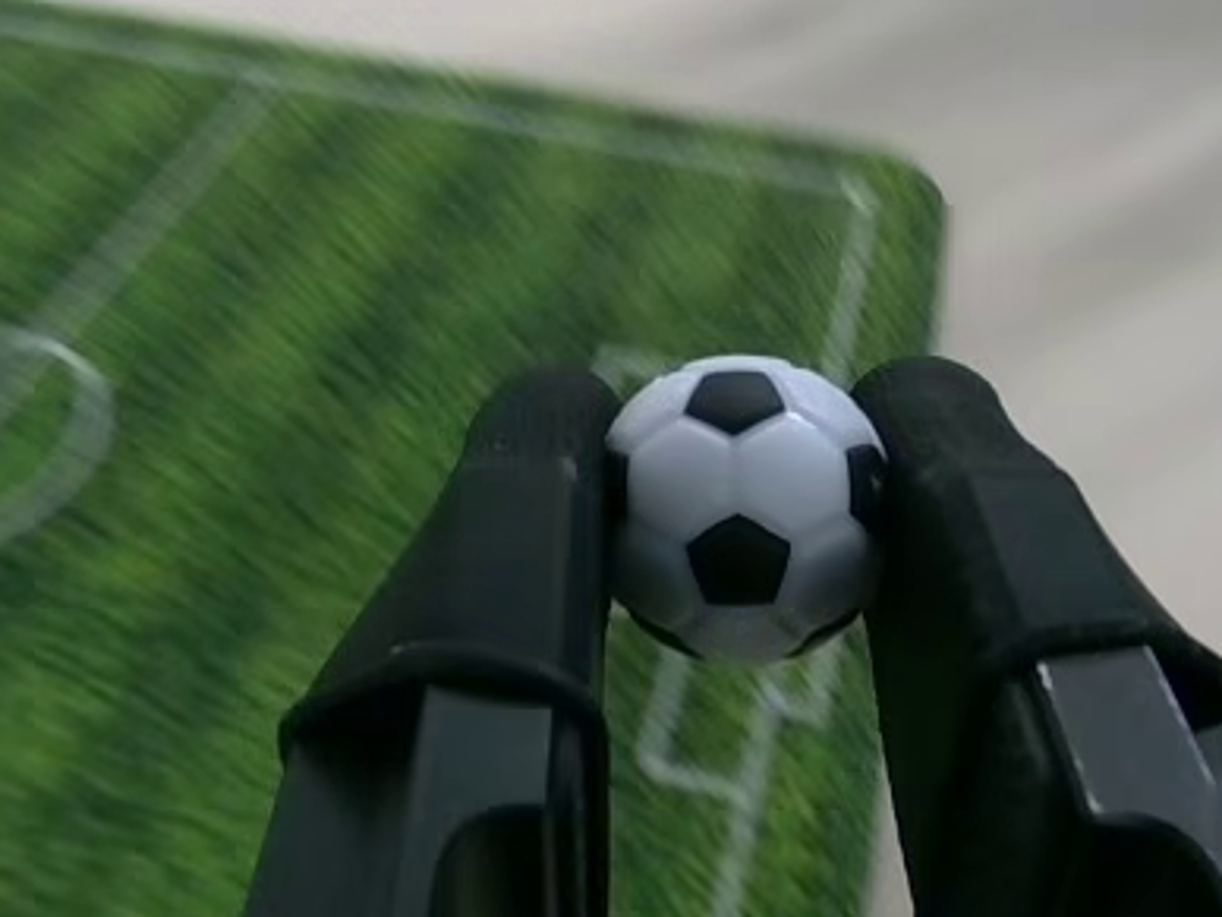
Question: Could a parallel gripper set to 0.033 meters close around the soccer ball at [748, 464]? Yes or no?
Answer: Yes.

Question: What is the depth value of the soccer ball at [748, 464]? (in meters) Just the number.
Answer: 0.086

